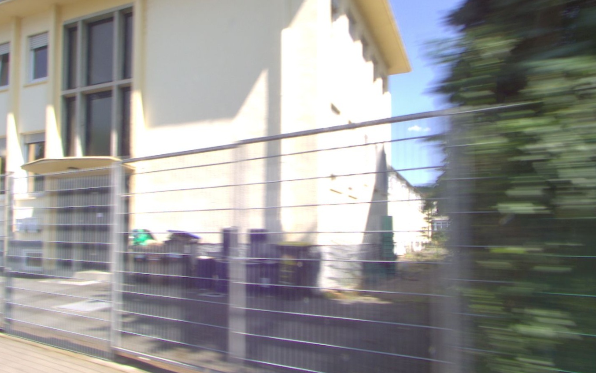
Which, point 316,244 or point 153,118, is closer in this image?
point 316,244

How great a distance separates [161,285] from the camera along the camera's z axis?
9.14 meters

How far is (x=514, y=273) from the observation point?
2.56 m

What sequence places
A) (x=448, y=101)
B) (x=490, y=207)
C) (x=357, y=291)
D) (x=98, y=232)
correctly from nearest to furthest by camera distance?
(x=490, y=207) → (x=448, y=101) → (x=357, y=291) → (x=98, y=232)

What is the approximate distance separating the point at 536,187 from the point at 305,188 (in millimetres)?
6299

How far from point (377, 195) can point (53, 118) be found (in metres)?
9.65

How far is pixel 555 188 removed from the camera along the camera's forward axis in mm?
2529

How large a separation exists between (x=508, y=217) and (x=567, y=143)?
19.8 inches

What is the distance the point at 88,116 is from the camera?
11348mm

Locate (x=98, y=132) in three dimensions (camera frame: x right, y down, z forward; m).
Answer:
(-5.98, -1.56, 12.71)

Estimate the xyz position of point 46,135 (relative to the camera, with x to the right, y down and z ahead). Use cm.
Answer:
(-710, -138, 1185)

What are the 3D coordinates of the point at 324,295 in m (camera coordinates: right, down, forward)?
(0.50, 2.04, 8.38)

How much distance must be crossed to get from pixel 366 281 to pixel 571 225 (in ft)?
27.2

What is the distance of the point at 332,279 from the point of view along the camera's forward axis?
9.04 m

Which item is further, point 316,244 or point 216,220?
point 216,220

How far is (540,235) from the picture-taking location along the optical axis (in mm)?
2530

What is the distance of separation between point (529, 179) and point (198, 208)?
26.0 ft

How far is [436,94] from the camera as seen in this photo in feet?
13.3

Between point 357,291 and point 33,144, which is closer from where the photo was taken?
point 357,291

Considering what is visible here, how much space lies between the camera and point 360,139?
1180 cm

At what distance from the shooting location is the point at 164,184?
10.0m

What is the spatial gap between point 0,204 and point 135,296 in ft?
23.3

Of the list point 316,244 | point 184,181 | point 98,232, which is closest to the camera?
point 316,244
